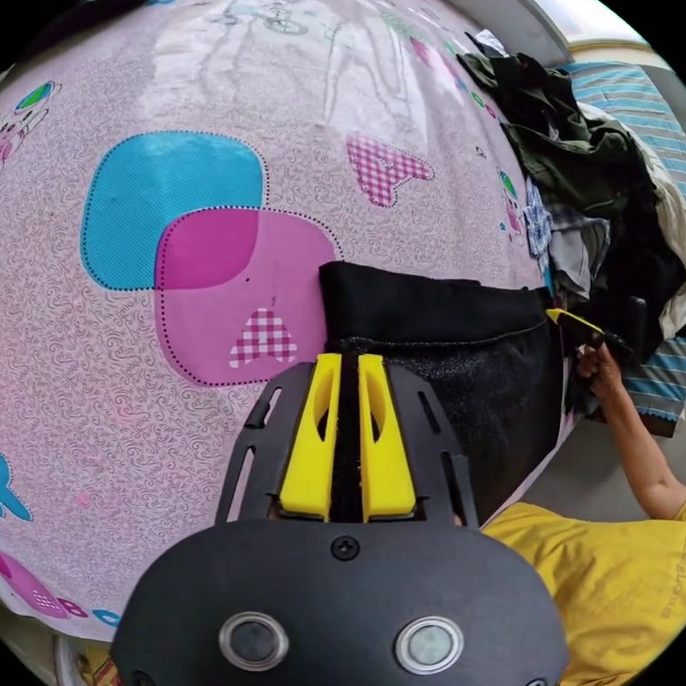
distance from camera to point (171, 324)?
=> Close to 11.1cm.
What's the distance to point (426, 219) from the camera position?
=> Point (426, 219) sits about 18.8cm away.
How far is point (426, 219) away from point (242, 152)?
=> Straight line: 14.8cm.
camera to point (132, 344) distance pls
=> It's about 10.2cm away.
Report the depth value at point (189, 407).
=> It's about 11.7cm away.
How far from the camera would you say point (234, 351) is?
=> The depth is 12.8cm.
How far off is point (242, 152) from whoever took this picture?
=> 12.1cm from the camera.
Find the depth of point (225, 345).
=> The camera is 12.6cm from point (225, 345).
